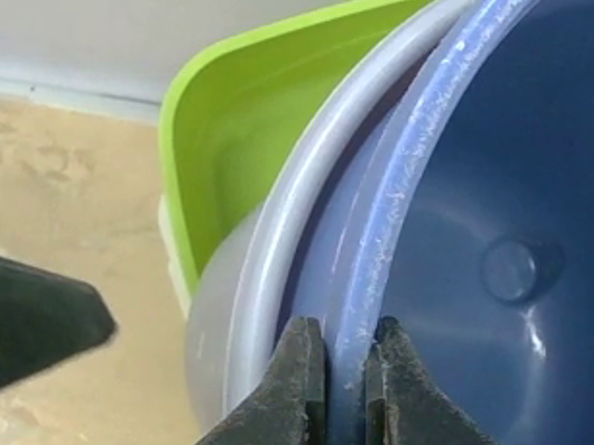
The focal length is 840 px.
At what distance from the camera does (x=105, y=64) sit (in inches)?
27.70

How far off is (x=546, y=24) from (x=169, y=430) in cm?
45.5

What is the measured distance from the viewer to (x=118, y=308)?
0.632 metres

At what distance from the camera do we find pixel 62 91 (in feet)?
2.380

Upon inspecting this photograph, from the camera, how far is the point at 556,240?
25.8 cm

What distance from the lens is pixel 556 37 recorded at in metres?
0.212

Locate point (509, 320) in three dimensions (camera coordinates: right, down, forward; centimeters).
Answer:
(6.7, 3.1, 25.7)

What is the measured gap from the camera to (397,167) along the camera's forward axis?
0.426ft

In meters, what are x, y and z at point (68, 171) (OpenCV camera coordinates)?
(-0.182, -0.041, 0.687)

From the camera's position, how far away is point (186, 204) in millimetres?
495

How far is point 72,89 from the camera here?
28.61 inches

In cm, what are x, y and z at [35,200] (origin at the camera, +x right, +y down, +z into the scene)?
(-20.3, -1.7, 67.0)

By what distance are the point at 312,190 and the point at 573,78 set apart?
100 mm

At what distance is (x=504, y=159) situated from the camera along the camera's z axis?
245mm
